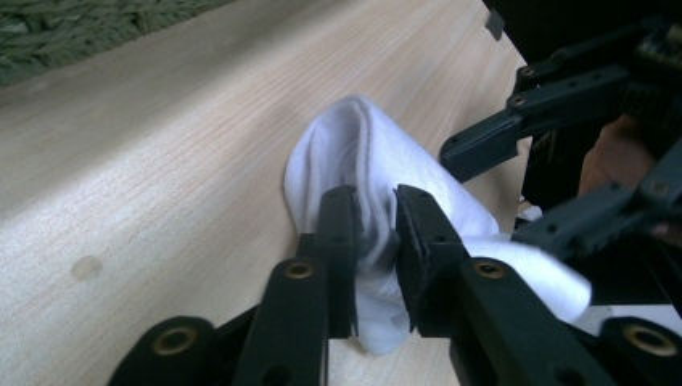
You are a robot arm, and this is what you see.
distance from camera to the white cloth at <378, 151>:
10 cm
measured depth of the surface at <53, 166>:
9 cm
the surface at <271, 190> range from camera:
13 cm
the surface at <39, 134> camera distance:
9 cm
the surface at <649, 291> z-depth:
31 cm
